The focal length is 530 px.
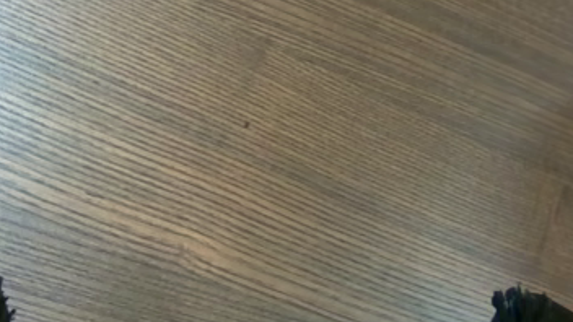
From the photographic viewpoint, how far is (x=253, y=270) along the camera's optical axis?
0.720 feet

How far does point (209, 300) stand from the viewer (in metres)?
0.214

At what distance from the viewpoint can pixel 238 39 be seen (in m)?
0.220

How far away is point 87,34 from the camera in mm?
202

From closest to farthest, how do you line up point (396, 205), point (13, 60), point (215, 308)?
point (13, 60)
point (215, 308)
point (396, 205)

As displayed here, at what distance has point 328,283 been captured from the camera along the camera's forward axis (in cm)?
22.9

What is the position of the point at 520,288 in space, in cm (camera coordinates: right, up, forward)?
(11.0, -6.0, 25.6)

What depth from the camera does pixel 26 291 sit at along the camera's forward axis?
0.195 m

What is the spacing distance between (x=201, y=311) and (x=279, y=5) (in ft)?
0.431

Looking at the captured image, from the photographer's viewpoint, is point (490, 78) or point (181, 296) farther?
point (490, 78)

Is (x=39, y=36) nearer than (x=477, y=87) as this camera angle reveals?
Yes

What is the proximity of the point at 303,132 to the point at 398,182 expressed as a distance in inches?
1.95

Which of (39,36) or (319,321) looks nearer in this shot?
(39,36)

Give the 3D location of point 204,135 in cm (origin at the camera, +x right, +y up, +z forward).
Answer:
(-3.4, 1.0, 21.5)

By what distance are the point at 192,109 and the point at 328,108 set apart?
2.31 inches

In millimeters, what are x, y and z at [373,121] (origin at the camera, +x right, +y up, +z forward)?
(39, 18, 237)

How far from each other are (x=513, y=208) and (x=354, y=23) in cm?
11.7

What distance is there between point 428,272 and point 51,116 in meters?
0.174

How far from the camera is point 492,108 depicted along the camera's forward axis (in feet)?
0.837

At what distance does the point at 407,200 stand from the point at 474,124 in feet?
0.166

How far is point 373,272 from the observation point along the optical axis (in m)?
0.235

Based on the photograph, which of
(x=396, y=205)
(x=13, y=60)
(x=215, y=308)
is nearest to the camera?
(x=13, y=60)

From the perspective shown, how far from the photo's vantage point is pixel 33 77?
0.196 m
